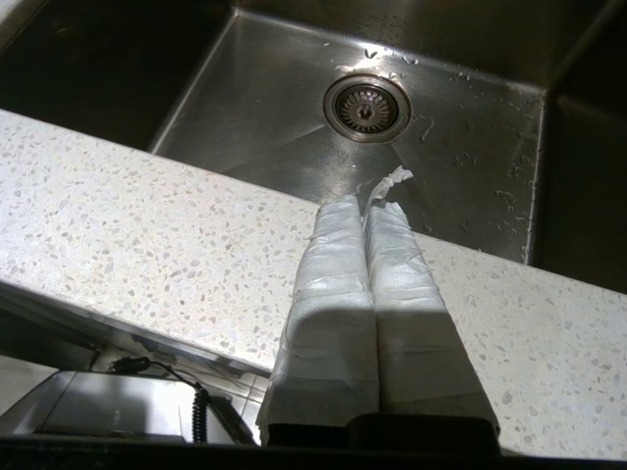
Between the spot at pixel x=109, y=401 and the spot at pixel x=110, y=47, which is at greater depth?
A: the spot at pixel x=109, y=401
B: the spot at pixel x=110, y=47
A: the spot at pixel x=109, y=401
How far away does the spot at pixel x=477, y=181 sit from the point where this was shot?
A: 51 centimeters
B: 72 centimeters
A: 51 centimeters
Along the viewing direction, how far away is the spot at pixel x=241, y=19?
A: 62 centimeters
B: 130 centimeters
A: 62 centimeters
